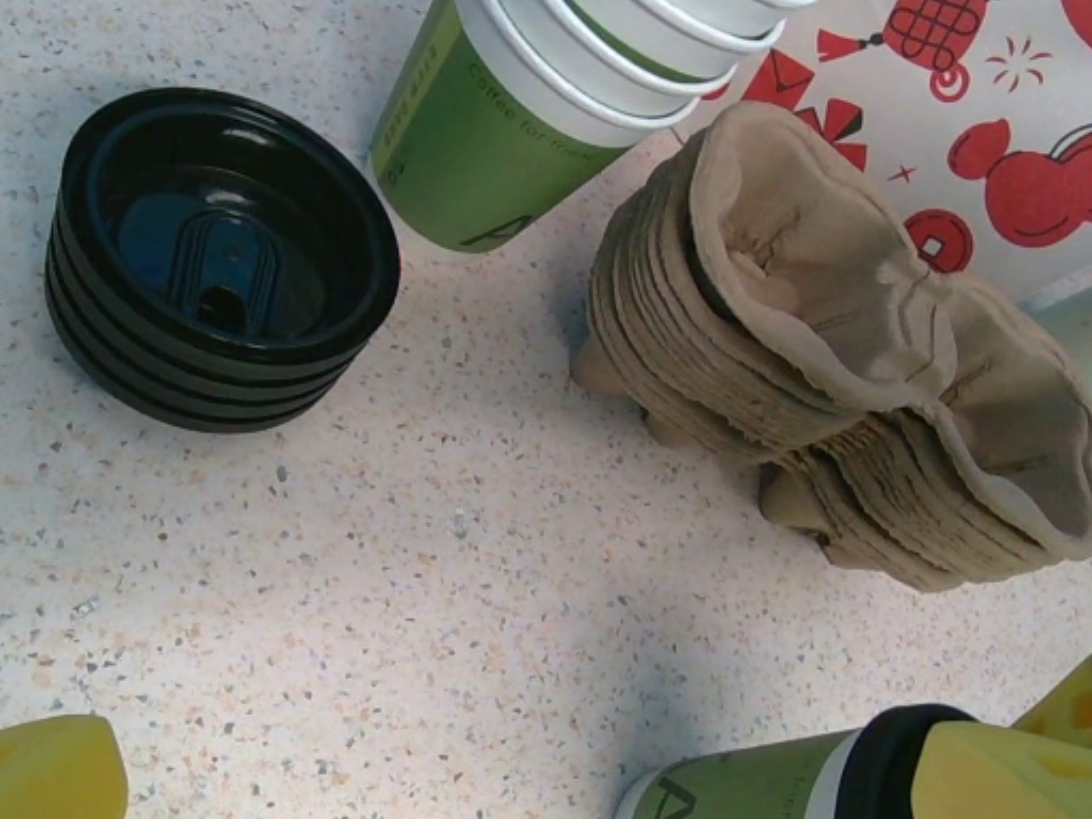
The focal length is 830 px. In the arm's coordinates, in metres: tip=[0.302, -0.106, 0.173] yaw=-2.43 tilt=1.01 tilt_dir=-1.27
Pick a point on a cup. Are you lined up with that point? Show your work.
Cup: pixel (485, 139)
Going straight down, the gripper lands at: (195, 795)
Offset right in the image ≈ 0.041 m
Offset up in the image ≈ 0.187 m
Image right, in the arm's axes = (cos(yaw), sin(yaw)) = (cos(-2.43), sin(-2.43)) = (-0.757, -0.653)
Image up, in the arm's axes = (-sin(yaw), cos(yaw)) = (0.653, -0.757)
Move = offset right * image right + offset up * image up = 0.041 * (-0.757, -0.653) + 0.187 * (0.653, -0.757) = (0.091, -0.168) m
New position = tip + move = (0.302, -0.106) + (0.091, -0.168) = (0.393, -0.274) m
Length of the move = sqrt(0.091^2 + (-0.168)^2) = 0.191 m
Lined up (within 0.02 m)? 0.191 >= 0.02, so no
